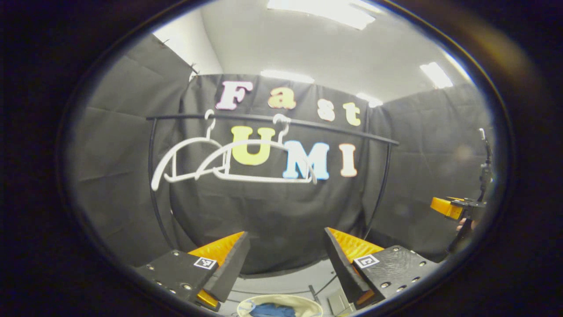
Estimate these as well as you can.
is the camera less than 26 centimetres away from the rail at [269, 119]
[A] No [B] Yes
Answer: [A] No
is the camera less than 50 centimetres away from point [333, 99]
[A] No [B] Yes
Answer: [A] No
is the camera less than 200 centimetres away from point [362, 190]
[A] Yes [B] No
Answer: [A] Yes
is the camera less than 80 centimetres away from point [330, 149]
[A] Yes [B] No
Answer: [B] No
